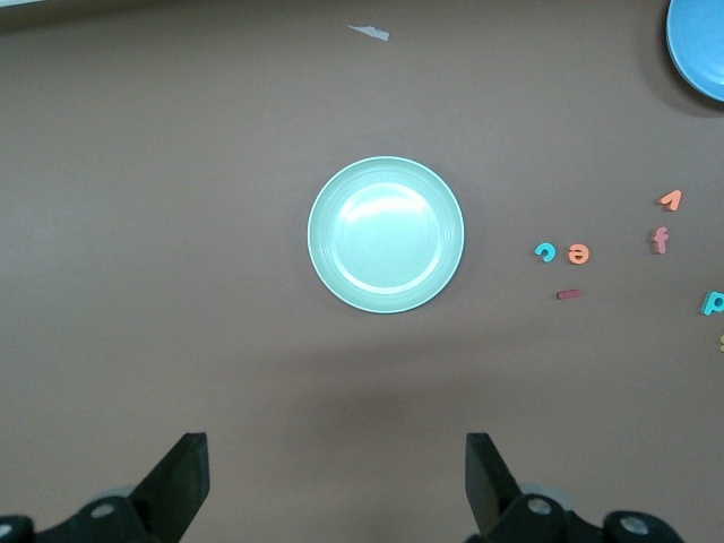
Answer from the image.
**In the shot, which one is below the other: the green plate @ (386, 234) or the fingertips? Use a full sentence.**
In the shot, the fingertips are below the green plate @ (386, 234).

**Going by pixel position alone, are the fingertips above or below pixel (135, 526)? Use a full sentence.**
In the picture, the fingertips are above pixel (135, 526).

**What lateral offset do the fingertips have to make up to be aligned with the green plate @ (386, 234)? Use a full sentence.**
The side offset from the fingertips to the green plate @ (386, 234) works out to 4 centimetres to the right.

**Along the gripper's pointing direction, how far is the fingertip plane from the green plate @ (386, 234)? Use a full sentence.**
Ignoring sideways offset, the green plate @ (386, 234) is ahead of the fingertips along the tool axis by 41 centimetres.

